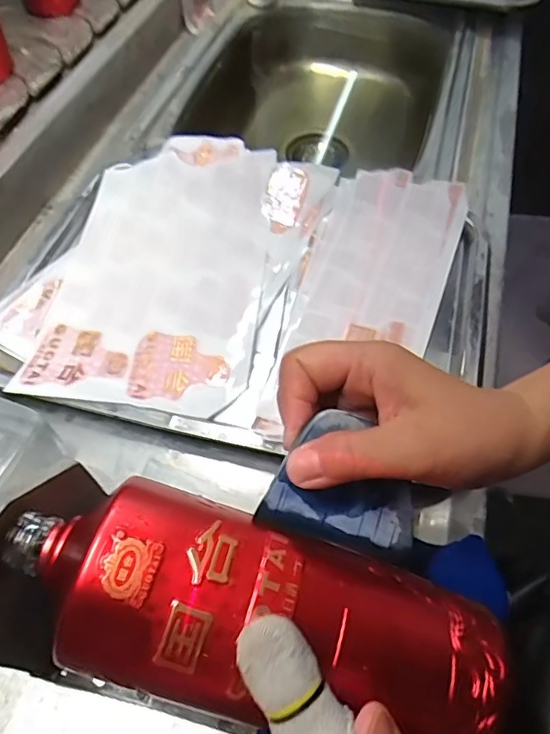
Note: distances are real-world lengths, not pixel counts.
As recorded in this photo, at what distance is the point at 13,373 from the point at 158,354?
0.114 metres

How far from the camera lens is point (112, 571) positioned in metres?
0.198

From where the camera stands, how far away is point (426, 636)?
22.4 centimetres

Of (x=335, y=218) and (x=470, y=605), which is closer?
(x=470, y=605)

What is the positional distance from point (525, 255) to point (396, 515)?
44.80 inches

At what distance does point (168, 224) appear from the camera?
515 millimetres

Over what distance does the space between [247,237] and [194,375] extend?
0.164 meters

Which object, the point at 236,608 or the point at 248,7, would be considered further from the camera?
the point at 248,7

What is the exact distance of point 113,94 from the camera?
0.660m

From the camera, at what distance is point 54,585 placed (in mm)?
230

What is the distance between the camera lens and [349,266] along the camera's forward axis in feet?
1.582

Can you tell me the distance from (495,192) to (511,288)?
2.699 feet

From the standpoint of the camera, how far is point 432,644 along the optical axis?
0.222 m

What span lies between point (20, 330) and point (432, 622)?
14.77 inches

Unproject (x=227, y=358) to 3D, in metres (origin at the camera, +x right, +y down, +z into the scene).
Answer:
(-0.038, -0.005, 0.425)

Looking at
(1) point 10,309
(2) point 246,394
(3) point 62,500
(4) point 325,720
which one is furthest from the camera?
(1) point 10,309

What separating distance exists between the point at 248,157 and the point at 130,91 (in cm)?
26.5

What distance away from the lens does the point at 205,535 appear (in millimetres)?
213

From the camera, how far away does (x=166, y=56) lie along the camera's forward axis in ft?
2.432

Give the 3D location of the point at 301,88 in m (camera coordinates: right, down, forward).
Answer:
(0.036, -0.377, 0.745)

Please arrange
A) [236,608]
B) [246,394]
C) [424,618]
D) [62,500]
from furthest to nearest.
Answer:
1. [246,394]
2. [62,500]
3. [424,618]
4. [236,608]

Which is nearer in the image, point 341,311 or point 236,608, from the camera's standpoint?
point 236,608

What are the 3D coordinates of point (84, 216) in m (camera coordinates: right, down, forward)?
(-0.180, -0.140, 0.510)
